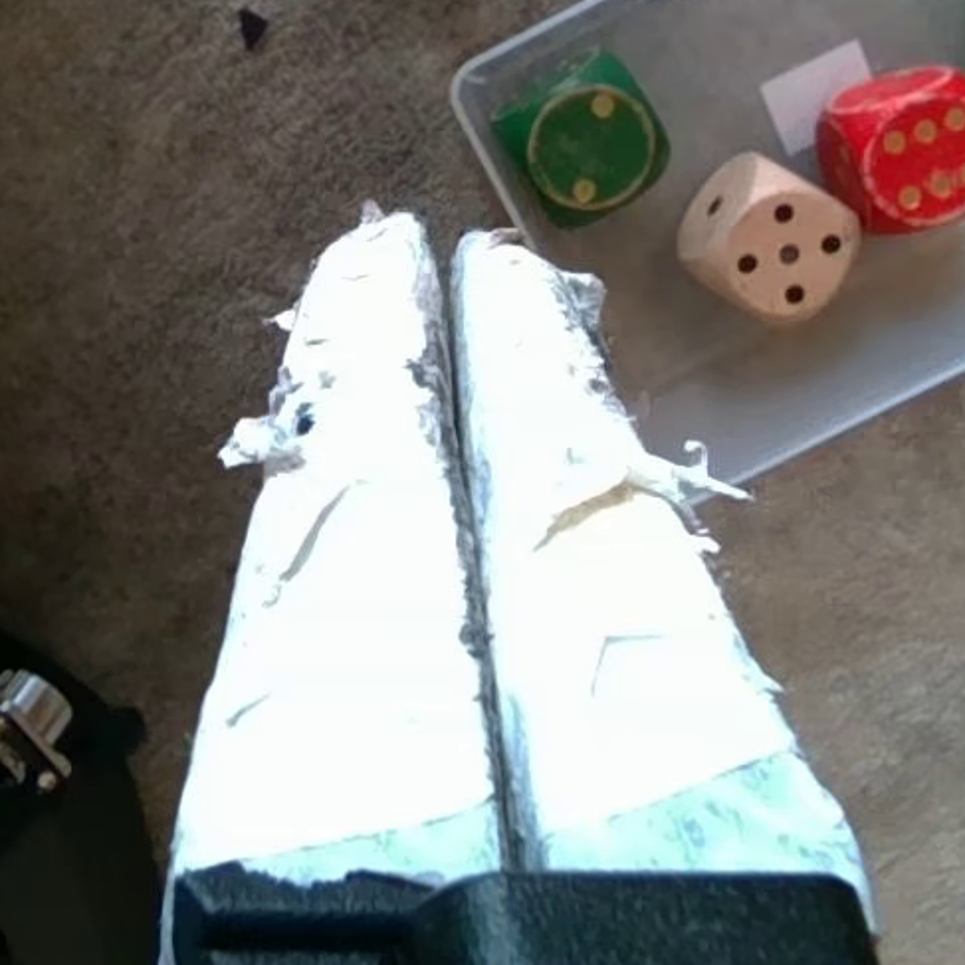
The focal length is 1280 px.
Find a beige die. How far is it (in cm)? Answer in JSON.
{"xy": [769, 236], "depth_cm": 45.5}
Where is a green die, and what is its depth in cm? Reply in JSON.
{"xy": [577, 135], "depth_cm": 44.5}
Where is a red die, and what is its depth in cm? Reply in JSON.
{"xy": [908, 145], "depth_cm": 44.7}
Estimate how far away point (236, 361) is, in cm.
53.1
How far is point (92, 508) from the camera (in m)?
0.551
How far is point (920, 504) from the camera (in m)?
0.546
